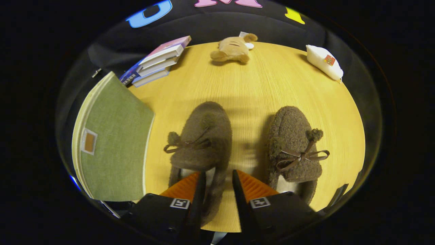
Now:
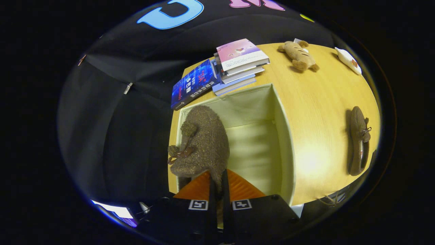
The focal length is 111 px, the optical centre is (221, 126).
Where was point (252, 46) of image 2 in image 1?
[179, 42]
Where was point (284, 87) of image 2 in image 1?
[186, 80]
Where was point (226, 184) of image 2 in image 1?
on the gripper
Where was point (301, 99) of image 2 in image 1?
[195, 92]
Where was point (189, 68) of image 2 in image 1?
hidden
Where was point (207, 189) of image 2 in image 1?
on the gripper
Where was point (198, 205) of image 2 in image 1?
on the gripper
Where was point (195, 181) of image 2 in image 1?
on the gripper
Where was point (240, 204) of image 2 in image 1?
on the gripper
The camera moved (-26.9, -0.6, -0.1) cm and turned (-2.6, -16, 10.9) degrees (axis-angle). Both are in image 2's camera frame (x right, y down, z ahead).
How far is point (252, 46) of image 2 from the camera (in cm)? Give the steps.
Same point in image 1: (179, 42)
Lens distortion: too large to triangulate
Estimated depth ≈ 31.4 cm
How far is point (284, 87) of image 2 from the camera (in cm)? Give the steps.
Same point in image 1: (186, 80)
Lens distortion: too large to triangulate
Estimated depth ≈ 31.9 cm
